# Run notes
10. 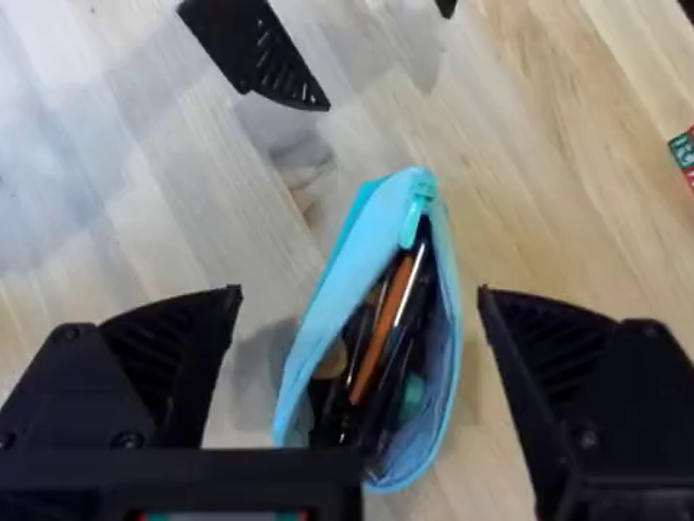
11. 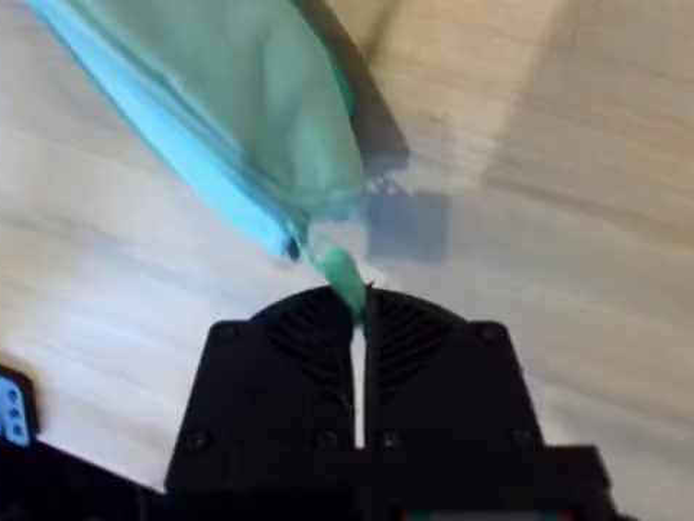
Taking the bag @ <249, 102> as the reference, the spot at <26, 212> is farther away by 115 millimeters.
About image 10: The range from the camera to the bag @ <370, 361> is 383 millimeters.
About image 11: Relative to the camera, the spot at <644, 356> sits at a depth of 240 millimeters.
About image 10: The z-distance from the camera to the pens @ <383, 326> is 386 millimeters.
